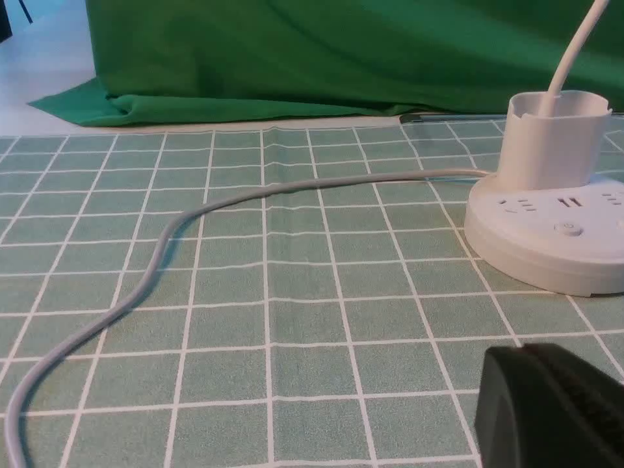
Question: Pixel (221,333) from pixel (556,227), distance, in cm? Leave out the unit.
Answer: 22.3

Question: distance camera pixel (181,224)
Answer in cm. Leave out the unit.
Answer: 44.6

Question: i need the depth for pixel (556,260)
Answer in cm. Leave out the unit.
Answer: 36.6

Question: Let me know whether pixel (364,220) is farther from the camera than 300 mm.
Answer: yes

